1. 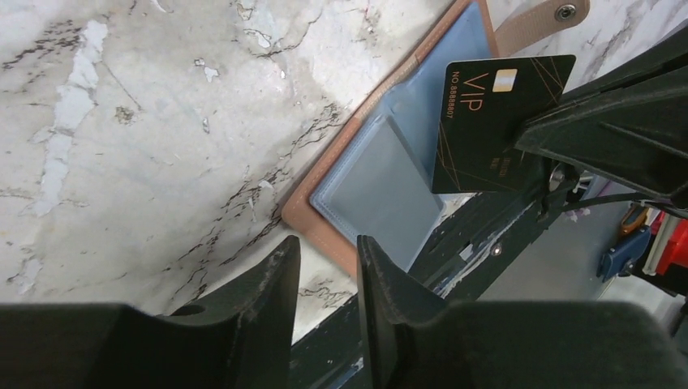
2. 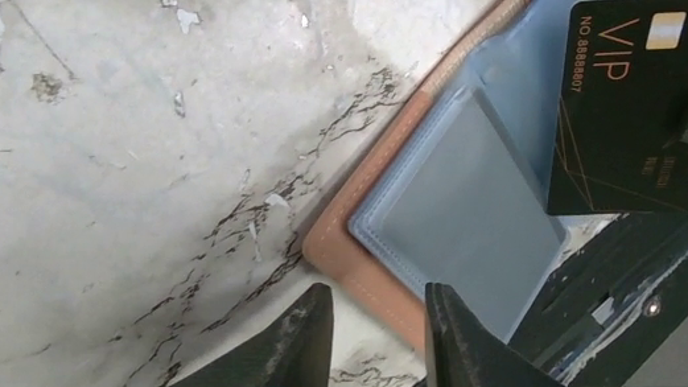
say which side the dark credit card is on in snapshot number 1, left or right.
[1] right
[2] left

[1]

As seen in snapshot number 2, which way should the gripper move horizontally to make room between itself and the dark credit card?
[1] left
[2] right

[1]

